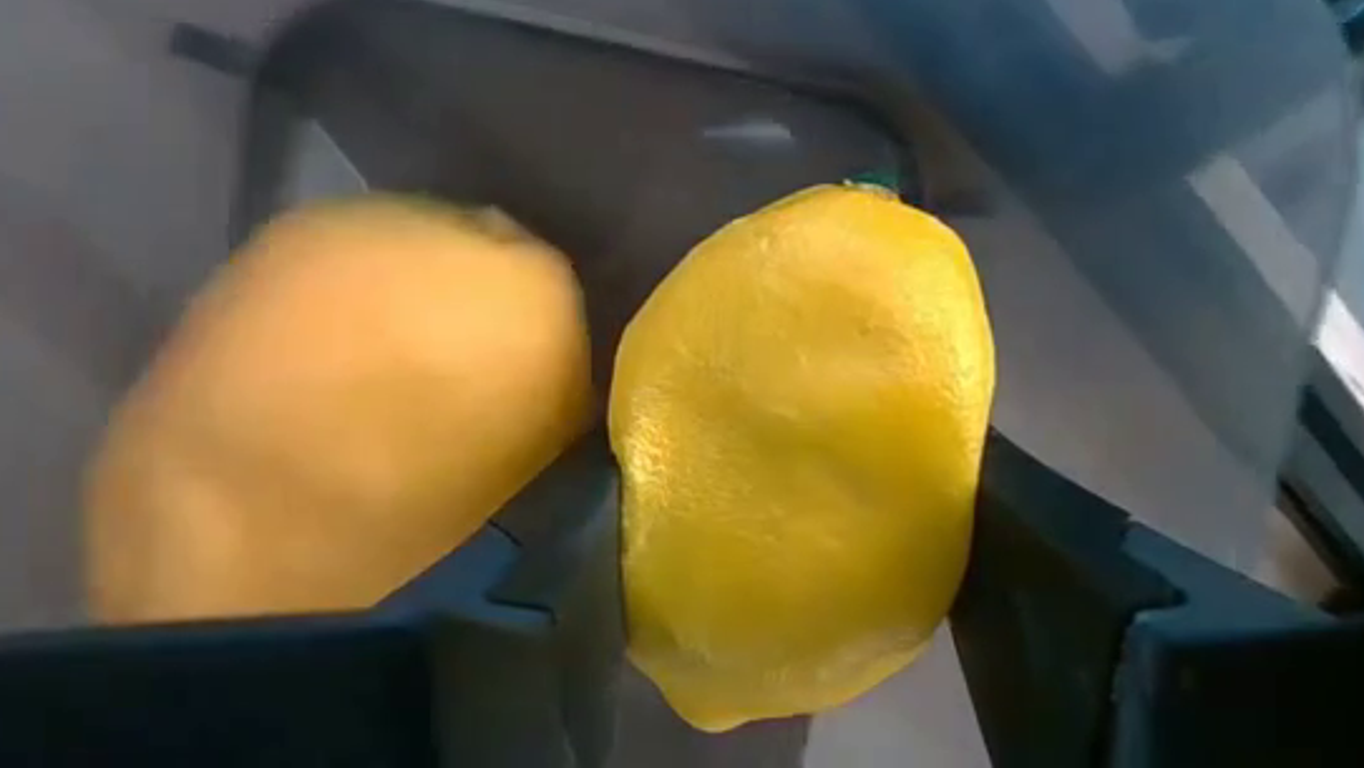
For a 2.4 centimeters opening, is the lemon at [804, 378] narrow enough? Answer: No
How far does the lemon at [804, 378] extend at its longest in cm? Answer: Measured end to end, the lemon at [804, 378] is approximately 5.8 centimeters.
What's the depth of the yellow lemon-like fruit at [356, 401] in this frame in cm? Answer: Along the camera's viewing axis, the yellow lemon-like fruit at [356, 401] is 8.9 centimeters out.
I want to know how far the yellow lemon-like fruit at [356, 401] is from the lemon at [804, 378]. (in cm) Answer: The segment joining the yellow lemon-like fruit at [356, 401] and the lemon at [804, 378] has a length of 4.9 centimeters.
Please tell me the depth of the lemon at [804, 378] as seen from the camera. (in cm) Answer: By my estimate, the lemon at [804, 378] is 8.5 centimeters from the camera.
